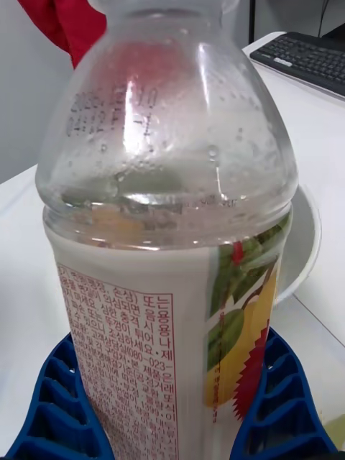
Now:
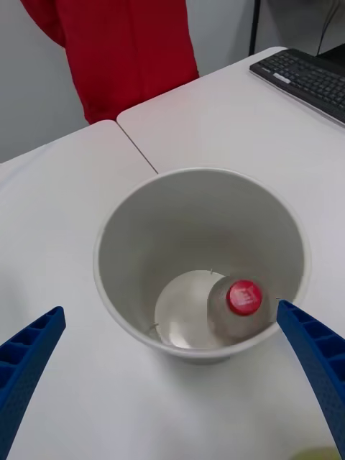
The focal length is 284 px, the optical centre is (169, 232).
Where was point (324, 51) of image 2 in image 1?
[326, 32]
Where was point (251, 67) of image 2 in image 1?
[251, 55]
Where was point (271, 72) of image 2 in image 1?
[271, 57]
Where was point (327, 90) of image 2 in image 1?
[330, 68]
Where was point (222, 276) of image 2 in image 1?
hidden
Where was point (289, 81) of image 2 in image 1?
[290, 64]
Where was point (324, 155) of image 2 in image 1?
[332, 133]
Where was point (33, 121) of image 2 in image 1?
[44, 133]
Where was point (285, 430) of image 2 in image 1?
[313, 400]
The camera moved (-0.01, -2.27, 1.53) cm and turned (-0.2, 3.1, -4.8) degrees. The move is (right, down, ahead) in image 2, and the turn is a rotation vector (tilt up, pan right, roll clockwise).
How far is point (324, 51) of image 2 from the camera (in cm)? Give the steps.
Match in image 1: (326, 32)
Lens distortion: small
Corrected for the turn = (326, 32) rotated by (0.2, -3.1, 4.8) degrees = (322, 49)
Disparity in x = 322 − 324 = -2 px, too small to triangulate
Depth ≈ 207.9 cm
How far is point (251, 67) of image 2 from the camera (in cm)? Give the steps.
Match in image 1: (251, 55)
Lens distortion: small
Corrected for the turn = (251, 55) rotated by (0.2, -3.1, 4.8) degrees = (249, 63)
Disparity in y = 63 − 67 = -4 px, too small to triangulate
Depth ≈ 82.2 cm
